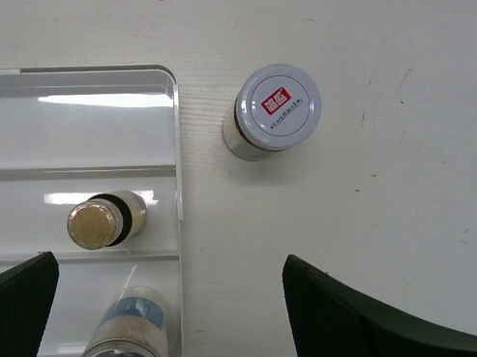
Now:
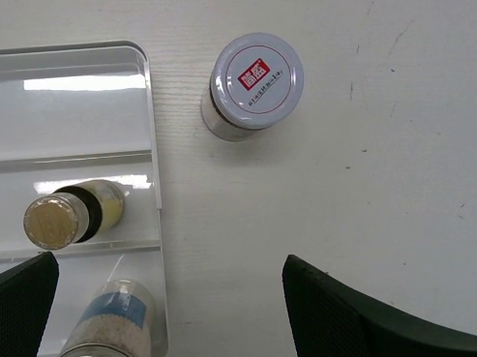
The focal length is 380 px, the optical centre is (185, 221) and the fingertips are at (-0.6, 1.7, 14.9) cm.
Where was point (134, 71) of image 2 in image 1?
[162, 91]
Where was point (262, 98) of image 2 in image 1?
[282, 122]
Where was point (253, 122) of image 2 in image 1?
[273, 144]
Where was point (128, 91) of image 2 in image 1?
[155, 110]
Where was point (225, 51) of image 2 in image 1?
[251, 79]
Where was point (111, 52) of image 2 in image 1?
[143, 74]
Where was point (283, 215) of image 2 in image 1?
[295, 232]
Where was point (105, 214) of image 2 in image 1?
[134, 222]
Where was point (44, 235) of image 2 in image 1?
[85, 236]
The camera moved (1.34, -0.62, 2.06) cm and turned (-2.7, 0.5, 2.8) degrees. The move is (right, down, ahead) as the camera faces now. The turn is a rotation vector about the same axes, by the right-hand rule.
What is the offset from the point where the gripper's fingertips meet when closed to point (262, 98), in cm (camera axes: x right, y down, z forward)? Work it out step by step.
Same point in image 1: (282, 122)
Lens distortion: small, but the parallax is too slight for a reliable depth
Depth ≈ 25.0 cm
Right of the camera = (x − centre x) × depth ÷ focal length = (262 − 185) × 25.0 ÷ 380 = 5.1 cm
Down from the camera = (y − centre y) × depth ÷ focal length = (98 − 221) × 25.0 ÷ 380 = -8.1 cm
From the fingertips = (right, down, depth) − fingertips = (5.1, -8.1, 25.0) − (-0.6, 1.7, 14.9) = (5.7, -9.8, 10.1) cm
If I closed now, would that point be between the fingertips? no
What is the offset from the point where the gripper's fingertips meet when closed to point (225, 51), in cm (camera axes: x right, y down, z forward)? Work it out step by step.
Same point in image 1: (251, 79)
Lens distortion: small
Corrected for the turn = (251, 79) rotated by (2.7, -0.5, -2.8) degrees = (241, 55)
Parallax in x = 241 − 225 = 16 px
Pixels from centre = 241 − 185 = 56 px
Depth = (focal length × move right − pixels from centre × move ahead) ÷ parallax = (380 × 1.34 − 56 × 2.06) ÷ 16 = (509.2 − 115.36) ÷ 16 = 393.84 ÷ 16 = 24.6 cm
Right of the camera = (x − centre x) × depth ÷ focal length = (225 − 185) × 24.6 ÷ 380 = 2.6 cm
Down from the camera = (y − centre y) × depth ÷ focal length = (51 − 221) × 24.6 ÷ 380 = -11.0 cm
From the fingertips = (right, down, depth) − fingertips = (2.6, -11.0, 24.6) − (-0.6, 1.7, 14.9) = (3.2, -12.7, 9.7) cm
If I closed now, would that point be between the fingertips? no
